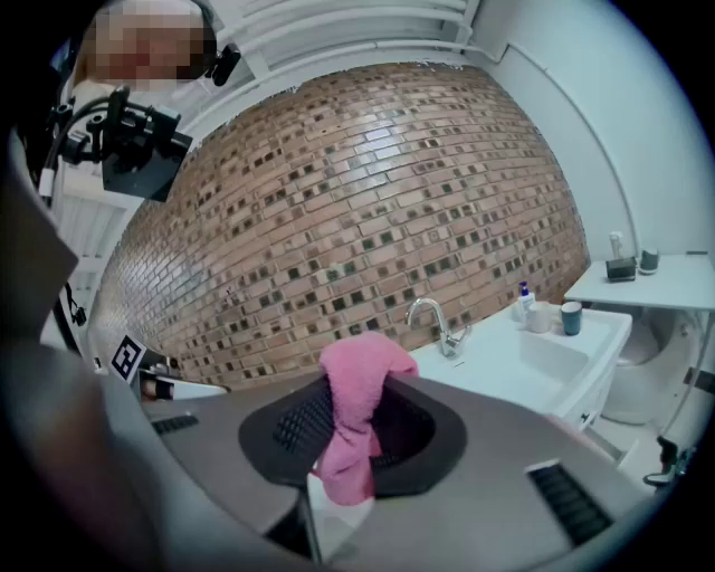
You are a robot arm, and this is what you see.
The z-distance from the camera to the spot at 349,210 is 65 centimetres.
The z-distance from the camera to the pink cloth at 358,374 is 8 centimetres.
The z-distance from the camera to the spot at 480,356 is 51 centimetres.
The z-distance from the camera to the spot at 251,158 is 66 centimetres.
